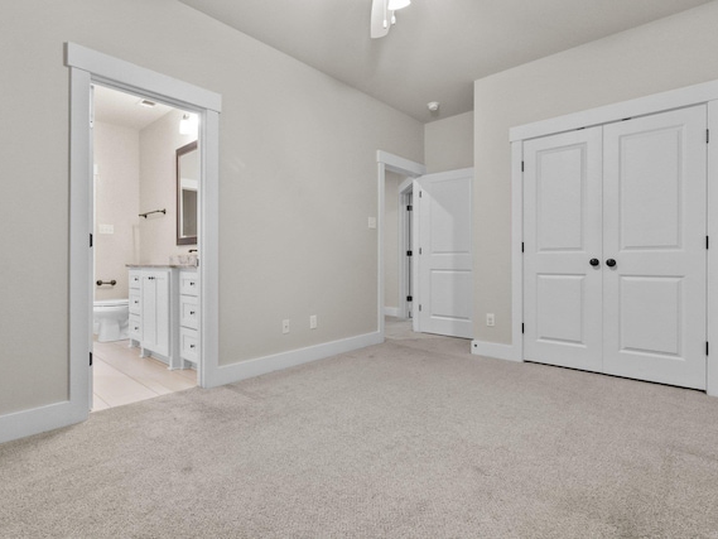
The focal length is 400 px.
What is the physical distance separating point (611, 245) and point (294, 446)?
2790 millimetres

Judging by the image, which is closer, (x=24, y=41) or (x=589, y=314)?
(x=24, y=41)

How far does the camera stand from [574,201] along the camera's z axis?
335 cm

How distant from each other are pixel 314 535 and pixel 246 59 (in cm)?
310

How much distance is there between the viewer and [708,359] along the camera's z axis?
2.78 m

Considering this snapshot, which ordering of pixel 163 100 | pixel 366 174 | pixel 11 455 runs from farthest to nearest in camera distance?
pixel 366 174, pixel 163 100, pixel 11 455

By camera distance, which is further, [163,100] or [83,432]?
[163,100]

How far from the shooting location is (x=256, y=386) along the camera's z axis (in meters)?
2.82

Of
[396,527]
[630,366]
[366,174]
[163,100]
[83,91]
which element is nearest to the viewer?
[396,527]

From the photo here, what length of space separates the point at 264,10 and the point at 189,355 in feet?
8.57

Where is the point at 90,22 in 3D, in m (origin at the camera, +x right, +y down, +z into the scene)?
(-1.51, -1.39, 2.21)

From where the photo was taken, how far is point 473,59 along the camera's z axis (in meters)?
3.46

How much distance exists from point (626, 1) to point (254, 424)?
356 centimetres

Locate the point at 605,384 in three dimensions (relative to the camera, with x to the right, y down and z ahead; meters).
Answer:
(1.79, 0.83, 2.97)

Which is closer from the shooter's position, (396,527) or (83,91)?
(396,527)

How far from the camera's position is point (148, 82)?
8.03 feet

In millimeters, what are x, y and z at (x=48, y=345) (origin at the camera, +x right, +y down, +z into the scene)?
(-1645, 401, 2066)

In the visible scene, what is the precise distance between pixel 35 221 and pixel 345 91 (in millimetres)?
2858

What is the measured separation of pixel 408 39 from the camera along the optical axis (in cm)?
313

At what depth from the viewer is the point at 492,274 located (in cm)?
381

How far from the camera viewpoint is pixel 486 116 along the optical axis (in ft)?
12.5

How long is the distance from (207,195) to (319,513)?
216 centimetres

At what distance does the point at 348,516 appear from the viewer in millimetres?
1378
